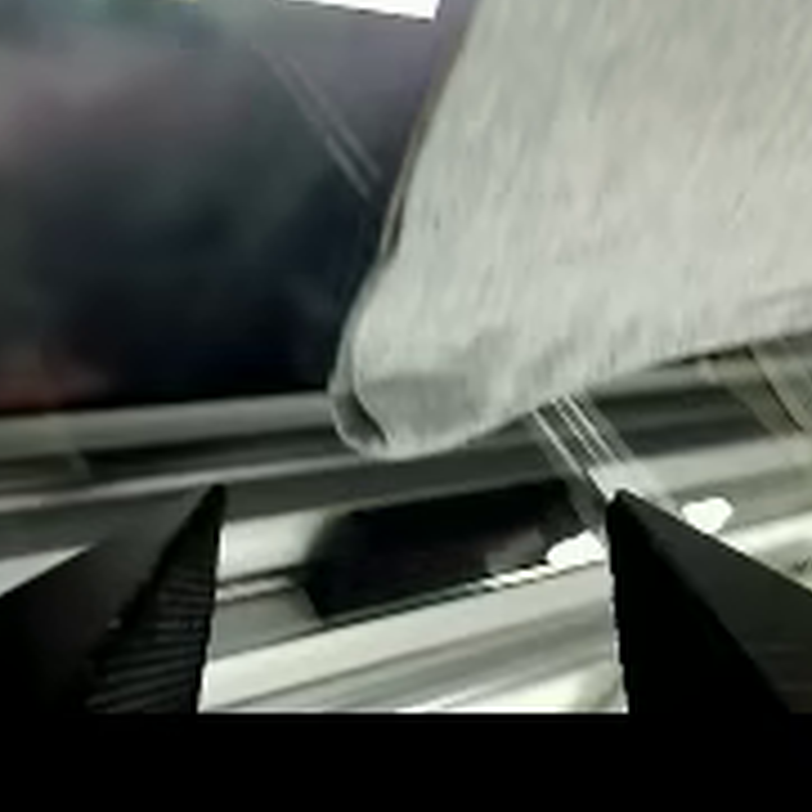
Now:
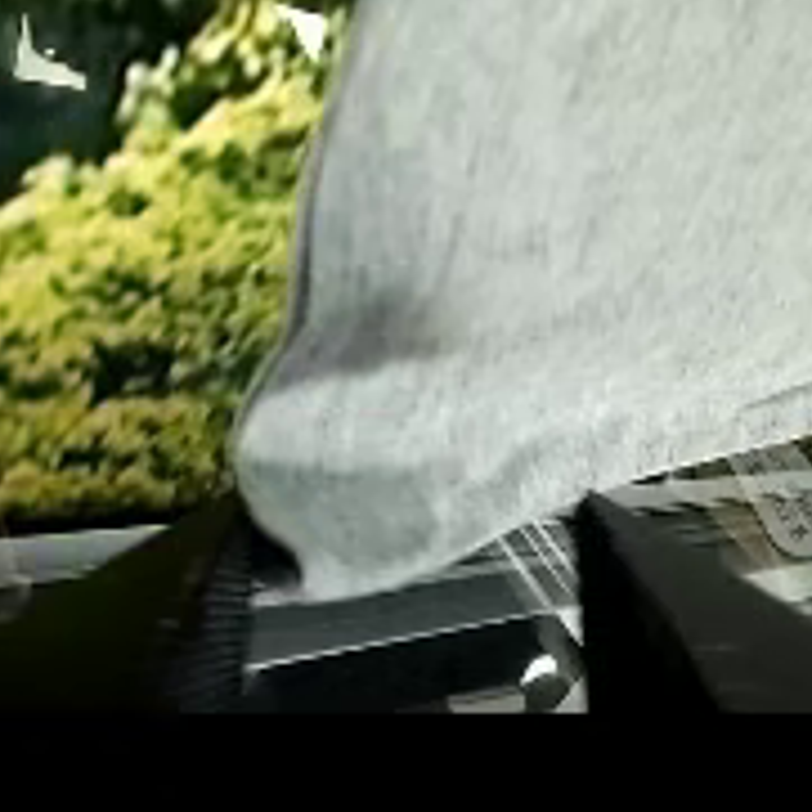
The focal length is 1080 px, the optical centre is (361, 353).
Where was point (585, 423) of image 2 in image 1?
[607, 323]
